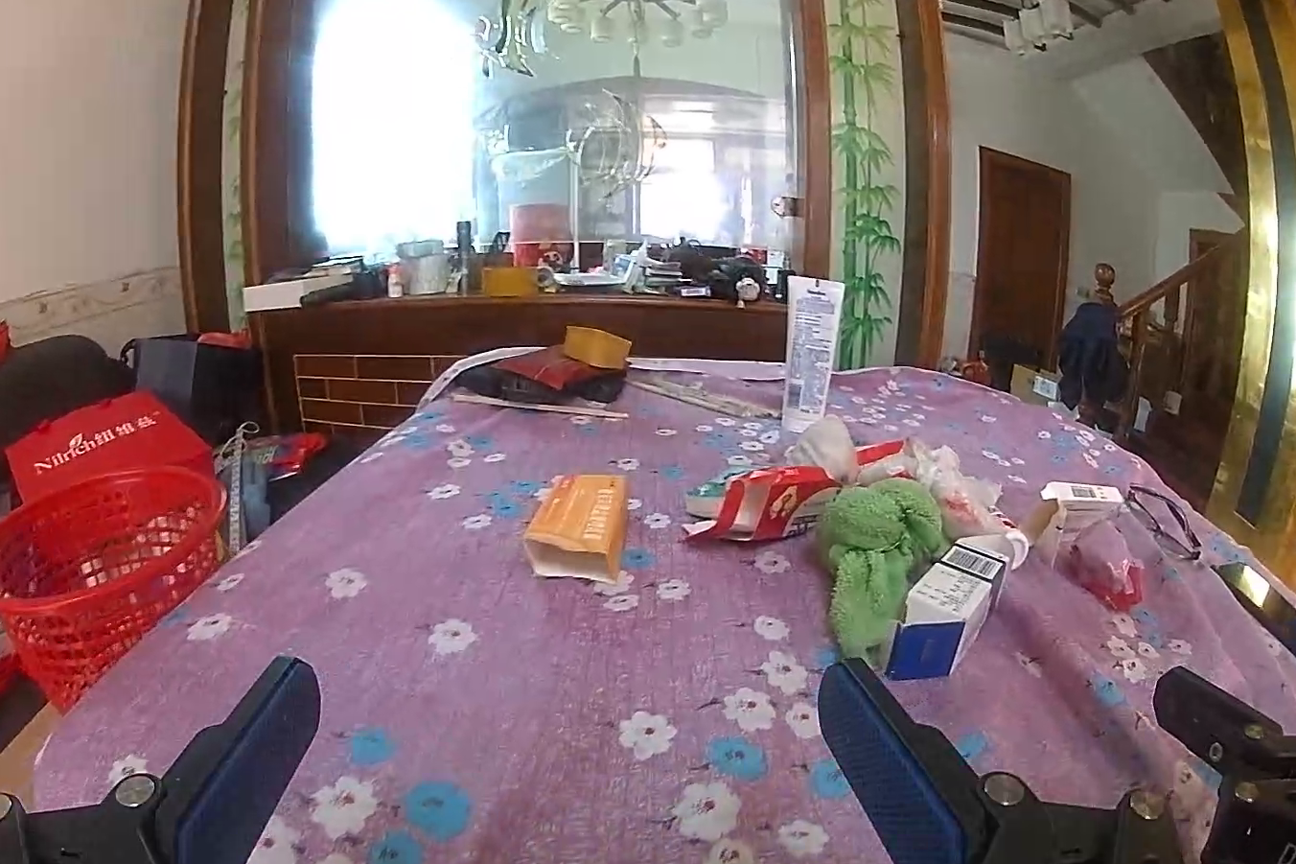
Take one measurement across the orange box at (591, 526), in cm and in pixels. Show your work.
True size ≈ 5.5 cm
Edges: (531, 520), (626, 530)
Size in pixels = √((626 − 531)² + (530 − 520)²) = 96 px
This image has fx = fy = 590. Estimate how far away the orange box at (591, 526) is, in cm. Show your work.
Depth = focal length × true size / size in pixels = 590 × 5.5 / 96 = 33.8 cm
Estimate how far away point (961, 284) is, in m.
3.606
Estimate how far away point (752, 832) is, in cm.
16.3
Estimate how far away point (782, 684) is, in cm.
23.7
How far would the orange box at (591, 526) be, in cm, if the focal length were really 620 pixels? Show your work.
Depth = focal length × true size / size in pixels = 620 × 5.5 / 96 = 35.5 cm
